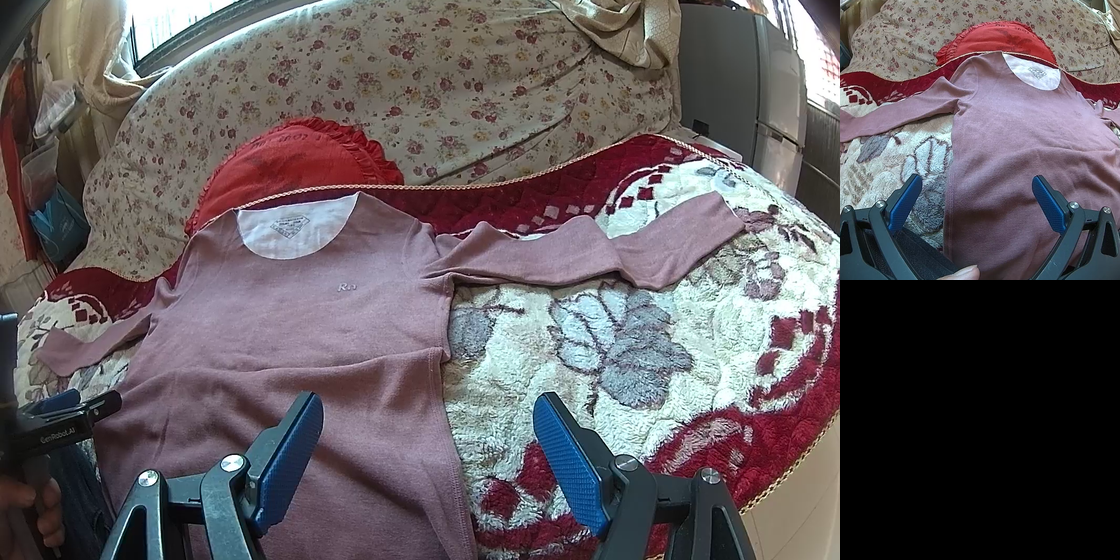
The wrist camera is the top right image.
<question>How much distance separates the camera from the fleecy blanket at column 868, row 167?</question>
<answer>16.1 cm</answer>
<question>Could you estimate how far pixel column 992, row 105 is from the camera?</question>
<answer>24.7 cm</answer>
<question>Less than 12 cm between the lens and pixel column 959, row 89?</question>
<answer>no</answer>
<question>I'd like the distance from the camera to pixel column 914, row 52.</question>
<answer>40.3 cm</answer>
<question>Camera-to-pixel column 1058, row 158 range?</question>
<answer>16.4 cm</answer>
